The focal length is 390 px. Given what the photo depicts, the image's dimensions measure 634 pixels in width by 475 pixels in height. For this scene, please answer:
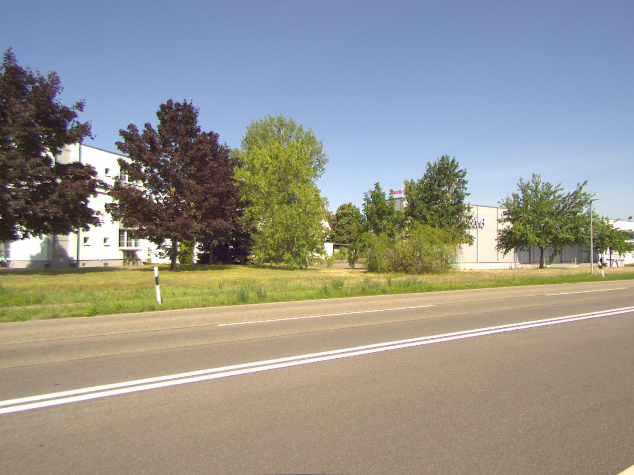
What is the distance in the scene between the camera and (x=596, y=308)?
9479 mm

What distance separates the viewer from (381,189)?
114 ft

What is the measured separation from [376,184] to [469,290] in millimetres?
22228

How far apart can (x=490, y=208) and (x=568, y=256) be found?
984 inches

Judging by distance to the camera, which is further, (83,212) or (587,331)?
(83,212)

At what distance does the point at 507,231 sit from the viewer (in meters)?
38.3

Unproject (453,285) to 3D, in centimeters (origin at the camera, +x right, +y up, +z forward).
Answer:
(561, -193, 1626)

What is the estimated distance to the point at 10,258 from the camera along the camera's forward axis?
28.9 meters

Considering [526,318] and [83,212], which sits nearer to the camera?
[526,318]

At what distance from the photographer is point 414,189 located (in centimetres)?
3168

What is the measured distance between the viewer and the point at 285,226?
26.3 m

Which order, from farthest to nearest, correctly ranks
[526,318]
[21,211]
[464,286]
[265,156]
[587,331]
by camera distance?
[265,156] → [21,211] → [464,286] → [526,318] → [587,331]

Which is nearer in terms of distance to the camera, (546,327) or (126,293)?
(546,327)

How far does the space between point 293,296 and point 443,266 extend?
14709 millimetres

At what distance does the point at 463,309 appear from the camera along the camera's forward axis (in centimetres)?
920

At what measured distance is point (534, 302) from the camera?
35.0 ft

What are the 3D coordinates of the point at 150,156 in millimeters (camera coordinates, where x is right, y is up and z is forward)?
(-8897, 4179, 20617)

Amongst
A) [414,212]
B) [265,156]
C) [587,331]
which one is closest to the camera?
[587,331]

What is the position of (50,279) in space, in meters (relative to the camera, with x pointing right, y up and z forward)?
(-10.93, -1.64, 15.66)

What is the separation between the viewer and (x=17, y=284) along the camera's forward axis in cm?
1447

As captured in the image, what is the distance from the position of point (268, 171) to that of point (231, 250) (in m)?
10.1

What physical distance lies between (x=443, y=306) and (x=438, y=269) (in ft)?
47.6

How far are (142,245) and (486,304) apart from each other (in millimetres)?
32812
